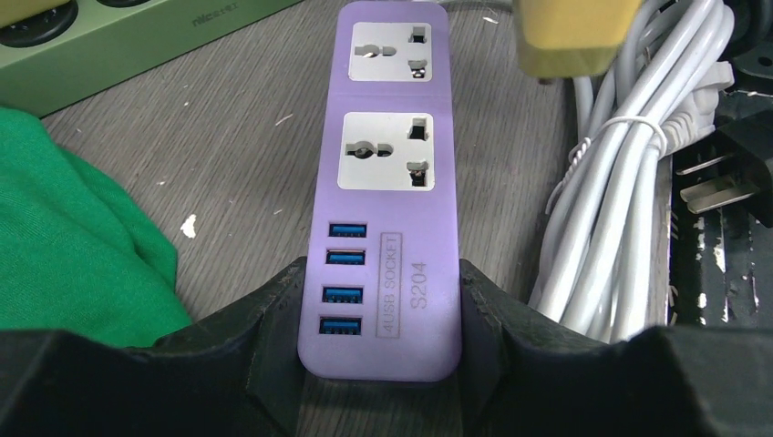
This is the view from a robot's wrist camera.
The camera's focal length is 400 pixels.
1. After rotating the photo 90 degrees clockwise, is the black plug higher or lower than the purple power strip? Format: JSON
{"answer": "lower"}
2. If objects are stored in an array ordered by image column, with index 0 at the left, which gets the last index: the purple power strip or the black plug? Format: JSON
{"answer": "the black plug"}
